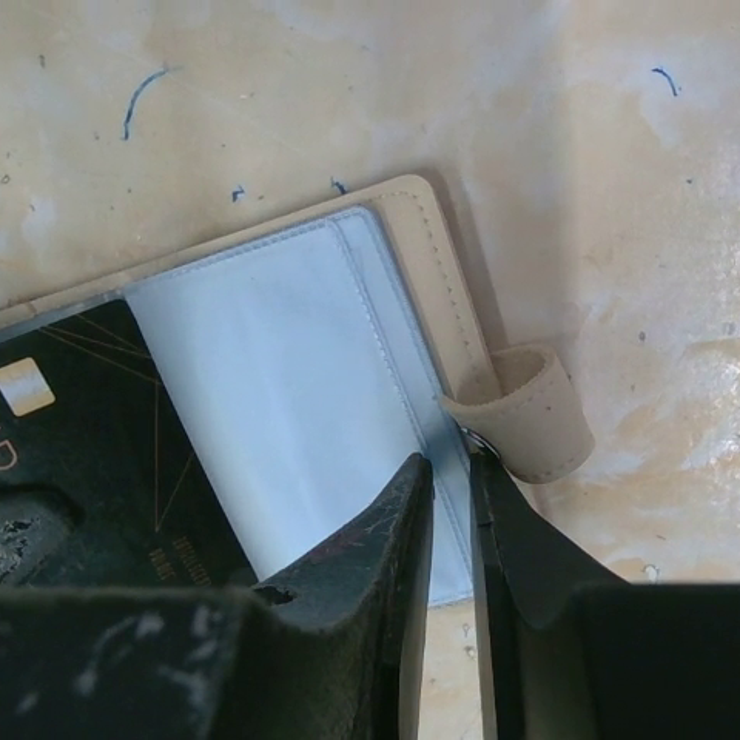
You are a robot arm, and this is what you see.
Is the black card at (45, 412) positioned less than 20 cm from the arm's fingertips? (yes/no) yes
